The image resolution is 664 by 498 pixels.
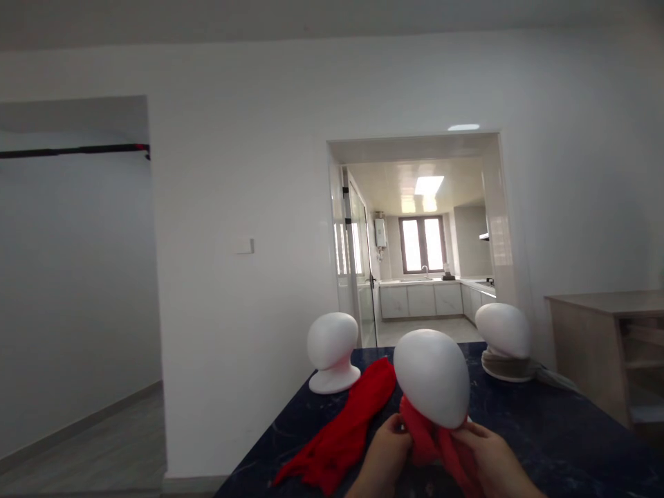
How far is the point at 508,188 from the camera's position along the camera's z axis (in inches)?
32.60

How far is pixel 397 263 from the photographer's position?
168.54 inches

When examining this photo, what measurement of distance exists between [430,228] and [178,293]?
12.991ft

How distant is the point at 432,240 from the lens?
4.191 m

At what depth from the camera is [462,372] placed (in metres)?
0.377

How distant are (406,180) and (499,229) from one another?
236.1 cm

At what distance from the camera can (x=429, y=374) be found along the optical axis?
39.1cm

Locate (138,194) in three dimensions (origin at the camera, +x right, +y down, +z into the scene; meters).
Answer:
(-0.919, -0.362, 1.478)

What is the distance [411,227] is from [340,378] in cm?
409.9

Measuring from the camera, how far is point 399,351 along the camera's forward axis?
1.533 ft

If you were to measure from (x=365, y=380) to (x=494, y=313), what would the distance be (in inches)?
20.02

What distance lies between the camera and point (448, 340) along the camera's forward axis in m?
0.432

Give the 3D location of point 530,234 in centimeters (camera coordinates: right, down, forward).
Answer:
(89.2, -9.5, 78.8)

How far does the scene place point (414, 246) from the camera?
434.3cm

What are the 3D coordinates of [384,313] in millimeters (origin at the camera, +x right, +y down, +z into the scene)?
(945, 1581, 3902)

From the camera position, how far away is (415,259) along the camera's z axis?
4404 millimetres
